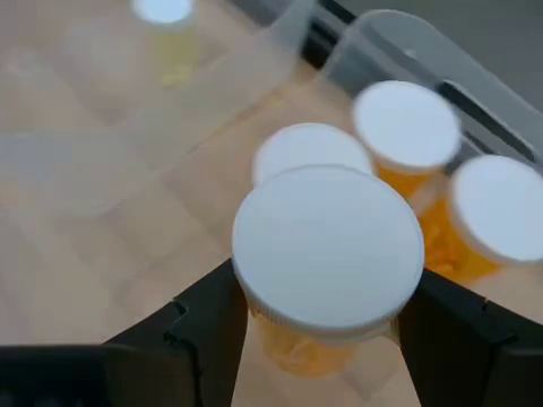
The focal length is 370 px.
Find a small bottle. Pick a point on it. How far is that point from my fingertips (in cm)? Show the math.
Where the fingertips would meet: pixel (323, 268), depth ≈ 10.9 cm
Small bottle: pixel (308, 143), depth ≈ 14.1 cm
Ahead = object depth − fingertip depth = 14.1 − 10.9 = 3.2 cm
Right of the fingertips ≈ -0.3 cm
Down from the fingertips ≈ -4.3 cm
Total distance = √(ahead² + right² + down²) = √(3.2² + (-0.3)² + (-4.3)²) = 5.4 cm
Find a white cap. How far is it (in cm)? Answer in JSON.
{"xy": [328, 236], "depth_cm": 8.3}
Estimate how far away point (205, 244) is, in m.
0.194
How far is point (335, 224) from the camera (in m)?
0.085
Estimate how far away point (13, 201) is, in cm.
19.3
